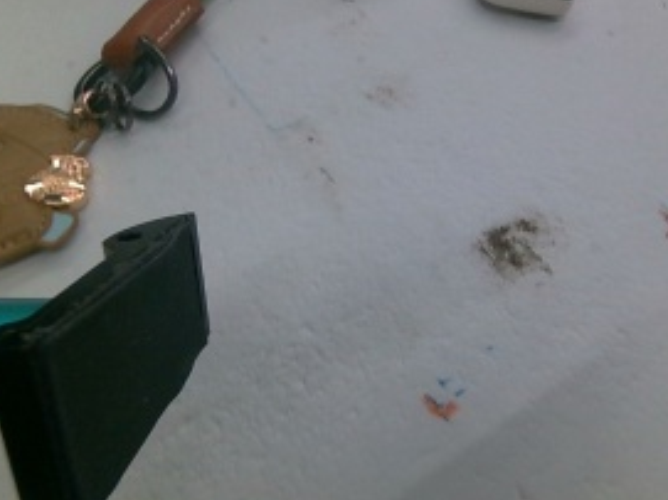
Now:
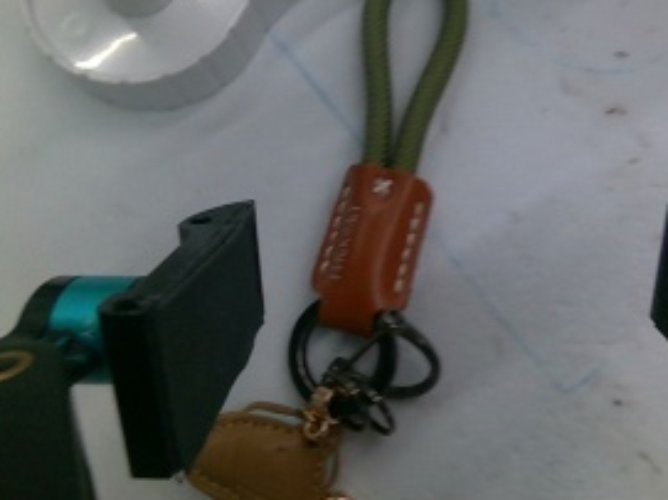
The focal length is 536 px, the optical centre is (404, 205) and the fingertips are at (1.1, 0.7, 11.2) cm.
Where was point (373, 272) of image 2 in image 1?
[145, 25]
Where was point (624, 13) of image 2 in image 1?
out of view
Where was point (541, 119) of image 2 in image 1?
out of view
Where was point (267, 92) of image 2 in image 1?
out of view
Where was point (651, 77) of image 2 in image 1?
out of view
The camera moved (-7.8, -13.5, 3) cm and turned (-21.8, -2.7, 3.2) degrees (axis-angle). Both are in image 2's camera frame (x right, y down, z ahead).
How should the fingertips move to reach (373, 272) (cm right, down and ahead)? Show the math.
Same point in image 1: (145, 25)
Lens distortion: small
With the camera's turn undone = (145, 25) rotated by (21.8, 2.7, -3.2) degrees = (102, -222)
Disparity in y = -222 − 272 = -494 px
Pixels from centre = -222 − 205 = -427 px
Depth = (focal length × move down − pixels from centre × move ahead) / disparity = (536 × (-13.5) − (-427) × 3) / (-494) = (-7236 − (-1281)) / (-494) = -5955 / (-494) = 12.1 cm
Right of the camera = (x − centre x) × depth / focal length = (373 − 404) × 12.1 / 536 = -0.7 cm
Down from the camera = (y − centre y) × depth / focal length = (272 − 205) × 12.1 / 536 = 1.5 cm
From the fingertips = (right, down, depth) − fingertips = (-0.7, 1.5, 12.1) − (1.1, 0.7, 11.2) = (-1.8, 0.8, 0.9) cm
Is that point where the fingertips would close? maybe
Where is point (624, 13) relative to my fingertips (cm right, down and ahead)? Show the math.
Same point in image 1: out of view, so can't triangulate
Depth by eye ≈ 15.0 cm
Right of the camera = (x − centre x) × depth / focal length = (624 − 404) × 15.0 / 536 = 6.2 cm
Down from the camera = (y − centre y) × depth / focal length = (13 − 205) × 15.0 / 536 = -5.4 cm
From the fingertips = (right, down, depth) − fingertips = (6.2, -5.4, 15.0) − (1.1, 0.7, 11.2) = (5.1, -6.1, 3.8) cm
Is that point where the fingertips would close? no
